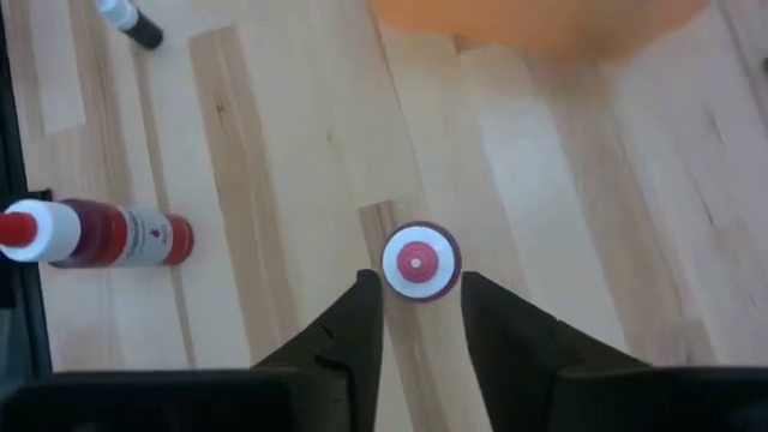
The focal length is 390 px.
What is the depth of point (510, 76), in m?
0.247
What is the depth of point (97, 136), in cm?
28.0
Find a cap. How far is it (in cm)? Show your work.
Pixel: (52, 245)
Endpoints: (40, 202), (40, 261)
Size in pixels = 261 - 202 = 59 px
Physical size ≈ 2.6 cm
Depth = focal length * physical size / size in pixels = 390 * 2.6 / 59 = 17.2 cm
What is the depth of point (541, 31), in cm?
24.7
